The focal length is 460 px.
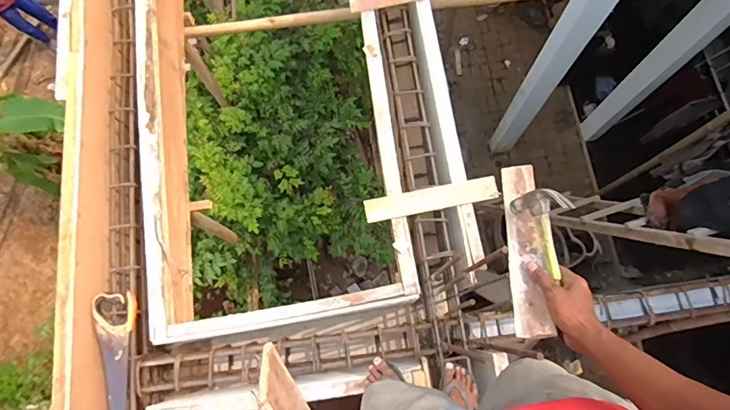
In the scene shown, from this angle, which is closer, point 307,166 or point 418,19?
point 418,19

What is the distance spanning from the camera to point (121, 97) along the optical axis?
5.747 feet

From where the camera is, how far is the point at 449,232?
5.045 feet

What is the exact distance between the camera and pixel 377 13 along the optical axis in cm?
177.1

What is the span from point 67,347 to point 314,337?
73.0cm

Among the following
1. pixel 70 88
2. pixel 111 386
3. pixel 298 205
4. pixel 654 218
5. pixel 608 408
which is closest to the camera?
pixel 608 408

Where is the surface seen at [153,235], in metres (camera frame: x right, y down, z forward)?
(-0.682, 0.097, 1.519)

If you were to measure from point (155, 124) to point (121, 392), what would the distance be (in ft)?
2.881

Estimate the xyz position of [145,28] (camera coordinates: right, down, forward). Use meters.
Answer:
(-0.800, -0.645, 1.709)

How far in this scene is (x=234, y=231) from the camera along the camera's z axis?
268.1 cm

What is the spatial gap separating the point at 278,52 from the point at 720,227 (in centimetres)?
241.7

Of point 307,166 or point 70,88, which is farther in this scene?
point 307,166

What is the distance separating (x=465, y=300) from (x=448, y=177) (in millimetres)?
411

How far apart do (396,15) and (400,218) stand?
3.115 feet

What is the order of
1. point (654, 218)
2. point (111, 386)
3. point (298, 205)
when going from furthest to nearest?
1. point (298, 205)
2. point (654, 218)
3. point (111, 386)

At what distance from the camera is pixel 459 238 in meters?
1.513

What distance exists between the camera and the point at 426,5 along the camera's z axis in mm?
1653

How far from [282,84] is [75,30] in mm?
1266

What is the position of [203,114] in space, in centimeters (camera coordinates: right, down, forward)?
(-95.5, -53.9, 276.0)

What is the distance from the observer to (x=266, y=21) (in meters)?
2.245

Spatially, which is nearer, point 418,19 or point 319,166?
point 418,19

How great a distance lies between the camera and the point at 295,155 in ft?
9.127

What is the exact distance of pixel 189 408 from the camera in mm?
1378
